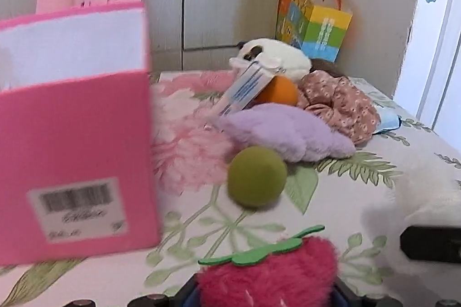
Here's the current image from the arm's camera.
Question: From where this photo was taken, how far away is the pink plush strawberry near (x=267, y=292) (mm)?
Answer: About 126 mm.

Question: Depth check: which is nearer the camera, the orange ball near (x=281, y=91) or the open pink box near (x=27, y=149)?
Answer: Closer: the open pink box

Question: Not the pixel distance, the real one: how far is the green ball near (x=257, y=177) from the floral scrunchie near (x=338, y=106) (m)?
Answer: Just about 0.153 m.

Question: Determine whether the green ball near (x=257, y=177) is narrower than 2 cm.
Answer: no

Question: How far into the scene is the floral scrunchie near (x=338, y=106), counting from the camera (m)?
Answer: Depth: 0.324 m.

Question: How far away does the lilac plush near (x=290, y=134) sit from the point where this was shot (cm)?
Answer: Around 25.0 cm.

